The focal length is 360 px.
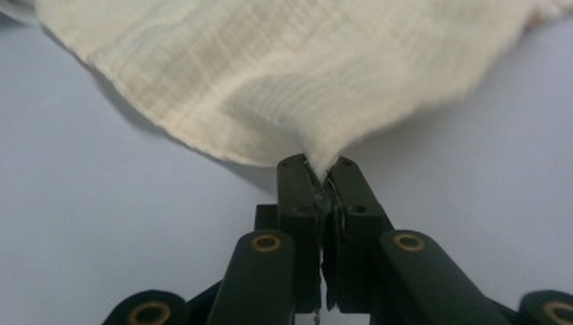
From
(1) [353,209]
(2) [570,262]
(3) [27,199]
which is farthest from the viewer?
(3) [27,199]

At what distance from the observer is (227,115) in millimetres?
169

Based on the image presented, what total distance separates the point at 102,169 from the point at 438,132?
0.16 metres

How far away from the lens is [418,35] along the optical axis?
16.9 centimetres

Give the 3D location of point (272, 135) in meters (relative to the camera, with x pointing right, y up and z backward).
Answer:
(-0.006, 0.011, -0.153)

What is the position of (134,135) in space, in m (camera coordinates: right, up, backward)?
(-0.076, 0.013, -0.178)

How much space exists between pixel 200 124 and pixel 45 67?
0.355 ft

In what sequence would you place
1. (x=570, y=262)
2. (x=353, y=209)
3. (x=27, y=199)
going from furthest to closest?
1. (x=27, y=199)
2. (x=570, y=262)
3. (x=353, y=209)

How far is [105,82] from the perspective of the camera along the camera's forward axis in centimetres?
19.4

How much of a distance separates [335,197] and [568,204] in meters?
0.12

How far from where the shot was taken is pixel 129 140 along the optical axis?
0.582 feet

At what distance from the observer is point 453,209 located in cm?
14.8

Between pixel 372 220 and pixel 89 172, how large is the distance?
0.489 feet

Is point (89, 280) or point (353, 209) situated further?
point (89, 280)

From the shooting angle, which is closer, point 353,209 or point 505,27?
point 353,209

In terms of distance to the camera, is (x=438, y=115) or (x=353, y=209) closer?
(x=353, y=209)

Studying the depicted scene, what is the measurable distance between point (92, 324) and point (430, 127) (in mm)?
165

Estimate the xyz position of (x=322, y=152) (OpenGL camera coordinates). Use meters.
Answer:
(0.012, 0.003, -0.123)

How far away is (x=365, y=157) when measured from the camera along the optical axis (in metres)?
0.16

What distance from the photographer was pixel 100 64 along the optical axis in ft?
0.60

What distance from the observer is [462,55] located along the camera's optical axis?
0.16m

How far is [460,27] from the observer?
167 mm

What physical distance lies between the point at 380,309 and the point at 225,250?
9.1 centimetres
